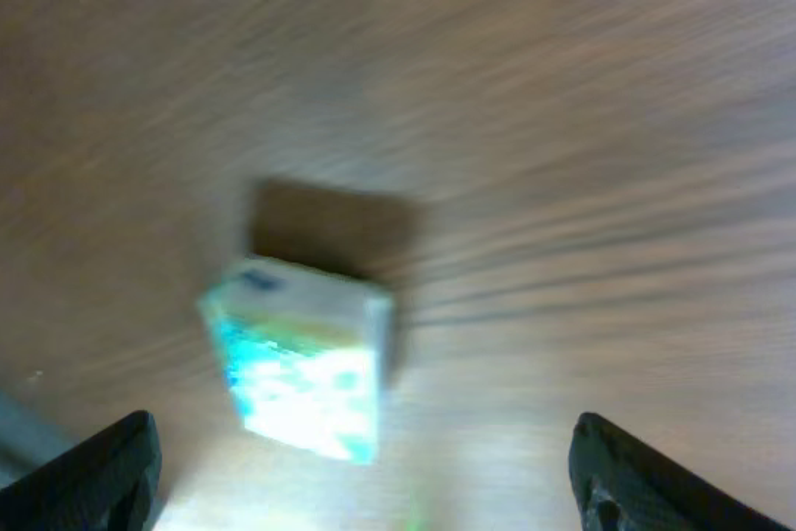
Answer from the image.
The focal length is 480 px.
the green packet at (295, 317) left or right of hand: Left.
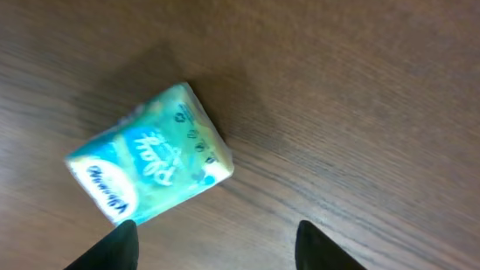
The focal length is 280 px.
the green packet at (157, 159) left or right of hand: Left.
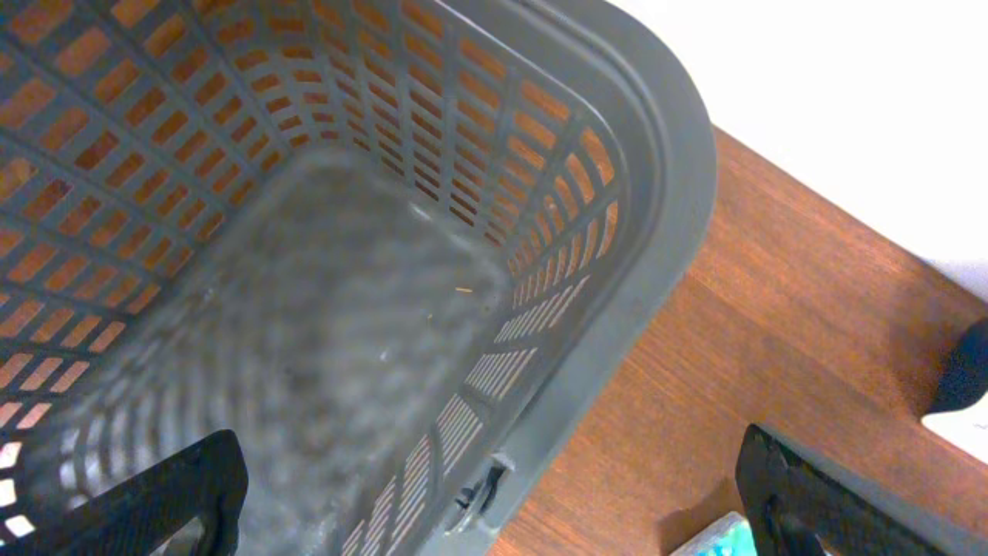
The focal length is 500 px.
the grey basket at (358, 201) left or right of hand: Left.
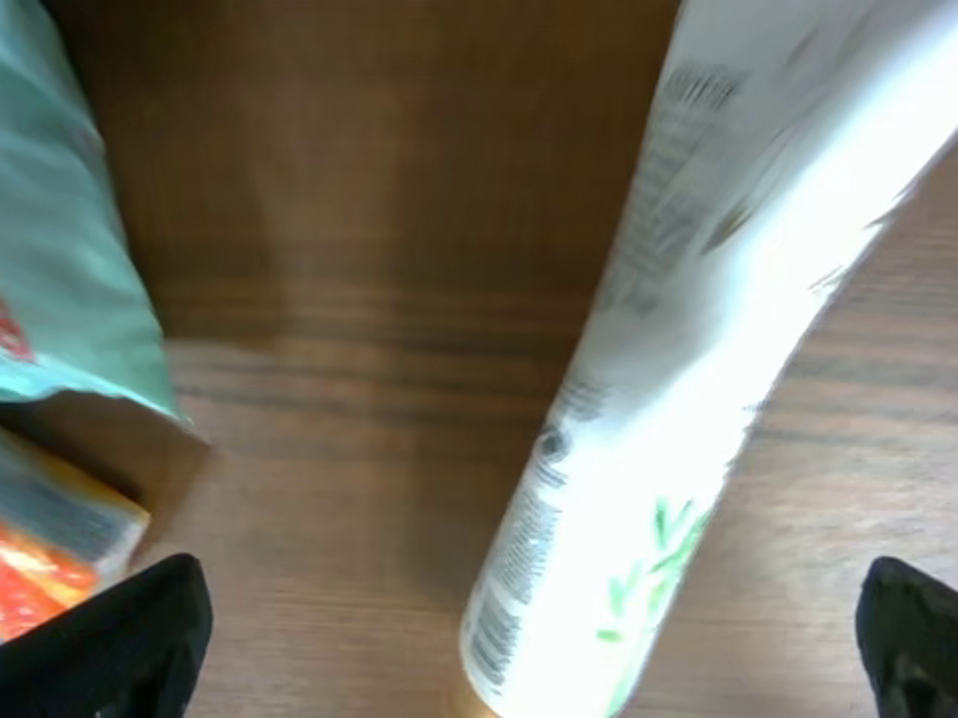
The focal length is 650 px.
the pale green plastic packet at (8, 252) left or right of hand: Left.
